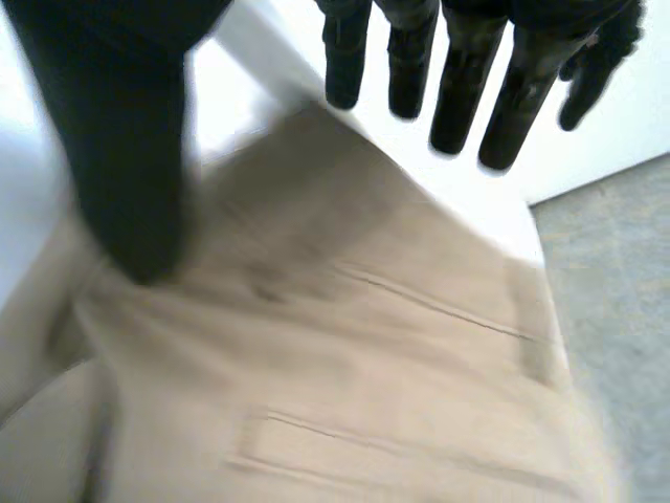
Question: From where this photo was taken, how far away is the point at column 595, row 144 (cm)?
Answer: The range from the camera to the point at column 595, row 144 is 75.2 cm.

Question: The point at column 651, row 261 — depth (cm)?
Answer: The point at column 651, row 261 has a depth from the camera of 68.6 cm.

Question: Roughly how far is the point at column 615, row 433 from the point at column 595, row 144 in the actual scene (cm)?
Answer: The 3D distance between the point at column 615, row 433 and the point at column 595, row 144 comes to 49.3 cm.

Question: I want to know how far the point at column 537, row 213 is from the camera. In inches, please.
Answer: Along the camera's viewing axis, the point at column 537, row 213 is 34.7 in out.

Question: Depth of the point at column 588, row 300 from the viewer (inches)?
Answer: From where the picture was taken, the point at column 588, row 300 is about 28.5 in away.

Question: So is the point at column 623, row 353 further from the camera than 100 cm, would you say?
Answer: No.

